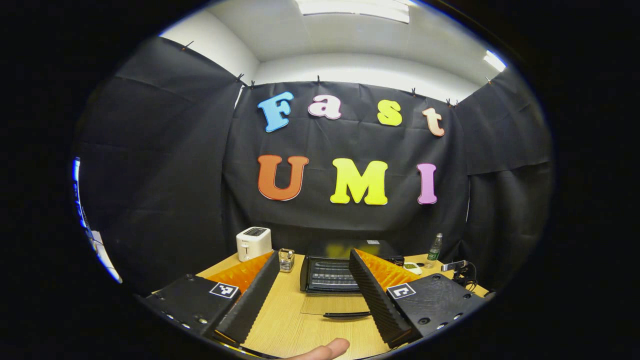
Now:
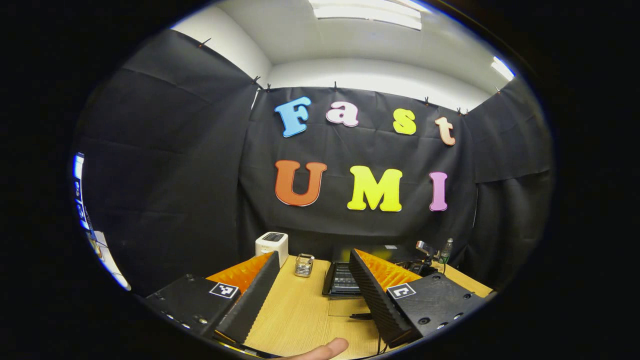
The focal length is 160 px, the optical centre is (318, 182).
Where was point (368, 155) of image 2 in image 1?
[352, 147]
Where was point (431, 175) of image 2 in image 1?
[418, 166]
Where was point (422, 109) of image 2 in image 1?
[408, 100]
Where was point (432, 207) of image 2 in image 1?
[420, 200]
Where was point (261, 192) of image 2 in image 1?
[244, 187]
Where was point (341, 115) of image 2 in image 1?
[323, 108]
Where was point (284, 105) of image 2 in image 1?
[267, 101]
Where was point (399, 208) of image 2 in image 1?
[385, 201]
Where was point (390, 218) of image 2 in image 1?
[376, 212]
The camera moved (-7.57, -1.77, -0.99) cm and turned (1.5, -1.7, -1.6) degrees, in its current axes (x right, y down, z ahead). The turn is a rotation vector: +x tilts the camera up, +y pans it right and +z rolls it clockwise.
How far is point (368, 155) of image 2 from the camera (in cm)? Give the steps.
Match in image 1: (352, 147)
Lens distortion: too large to triangulate
Depth: about 94.5 cm
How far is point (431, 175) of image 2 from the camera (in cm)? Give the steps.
Match in image 1: (418, 166)
Lens distortion: too large to triangulate
Depth: about 85.9 cm
